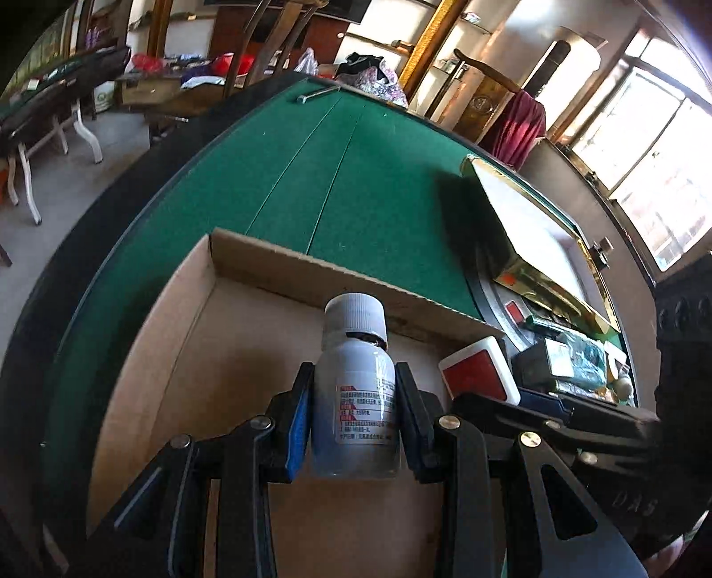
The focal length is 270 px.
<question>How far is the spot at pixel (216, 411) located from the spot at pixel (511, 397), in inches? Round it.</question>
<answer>I'd say 6 in.</answer>
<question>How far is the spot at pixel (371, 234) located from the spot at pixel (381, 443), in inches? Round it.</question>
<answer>I'd say 7 in.</answer>
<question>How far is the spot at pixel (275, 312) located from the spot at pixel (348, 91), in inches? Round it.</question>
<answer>I'd say 20 in.</answer>
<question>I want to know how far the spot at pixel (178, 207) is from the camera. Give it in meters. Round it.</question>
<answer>I'd say 0.17 m.</answer>
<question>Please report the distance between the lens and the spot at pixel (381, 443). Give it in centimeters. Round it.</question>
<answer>Close to 8 cm.</answer>
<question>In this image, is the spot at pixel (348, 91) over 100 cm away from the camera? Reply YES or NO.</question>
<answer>NO</answer>
